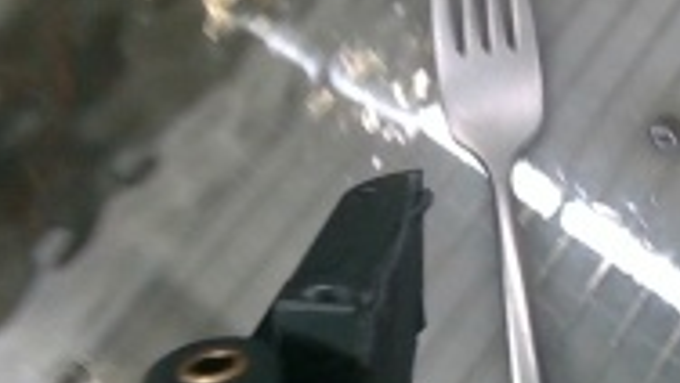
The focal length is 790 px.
How far is it from the surface at (x=667, y=77) over to the steel fork at (x=500, y=135)?
A. 0.6 inches
B. 1.6 inches
C. 1.0 inches
Answer: B
Find the depth of the steel fork at (x=500, y=135).
A. 6.8 inches
B. 10.0 inches
C. 4.7 inches
Answer: A
what depth is the surface at (x=417, y=113) at
A. 14.3 inches
B. 7.1 inches
Answer: B
Range to the surface at (x=153, y=74)?
A. 6.8 inches
B. 14.3 inches
Answer: A
How far is the surface at (x=142, y=117) from me, looking through this camera?
A. 3.9 inches
B. 7.1 inches
Answer: B
